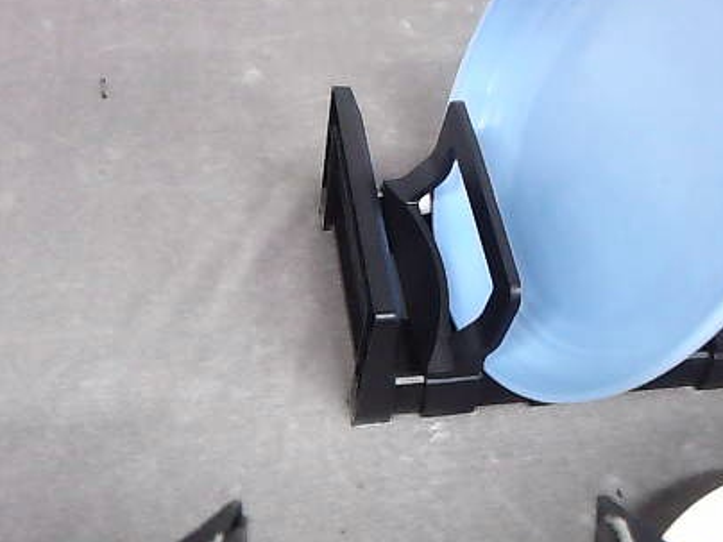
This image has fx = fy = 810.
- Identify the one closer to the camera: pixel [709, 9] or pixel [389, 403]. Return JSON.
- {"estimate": "pixel [709, 9]"}
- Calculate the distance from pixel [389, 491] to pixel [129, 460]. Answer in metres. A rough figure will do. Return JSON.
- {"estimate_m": 0.10}
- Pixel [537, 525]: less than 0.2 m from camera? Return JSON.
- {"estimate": false}
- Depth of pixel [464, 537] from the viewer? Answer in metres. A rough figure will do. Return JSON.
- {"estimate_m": 0.32}
